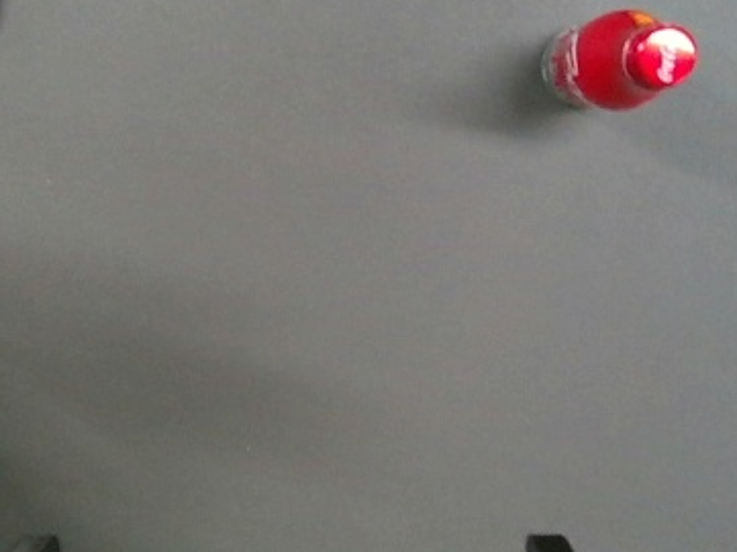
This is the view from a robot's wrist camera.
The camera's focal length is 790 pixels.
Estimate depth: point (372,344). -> Approx. 22.3 inches
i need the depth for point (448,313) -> Approx. 22.0 inches
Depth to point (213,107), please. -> Approx. 20.9 inches
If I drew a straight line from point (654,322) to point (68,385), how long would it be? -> Approx. 16.9 inches
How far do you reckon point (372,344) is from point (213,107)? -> Approx. 7.8 inches
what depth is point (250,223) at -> Approx. 21.6 inches
